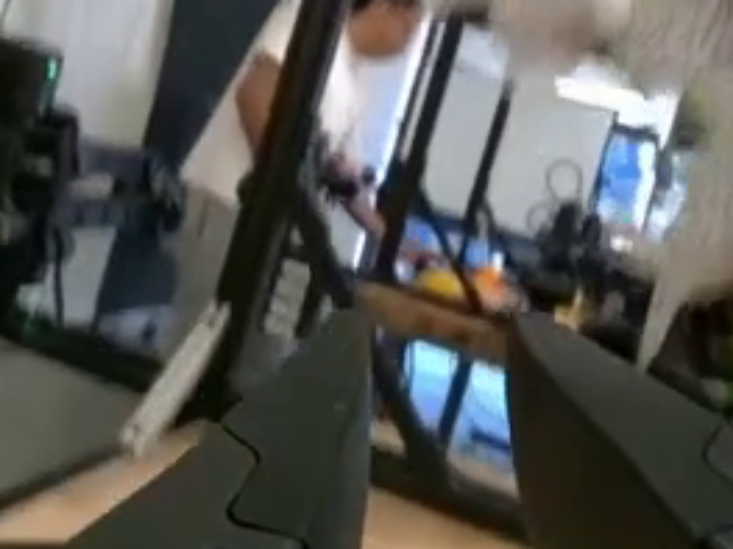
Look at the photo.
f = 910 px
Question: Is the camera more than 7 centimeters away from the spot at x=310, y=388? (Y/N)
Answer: Y.

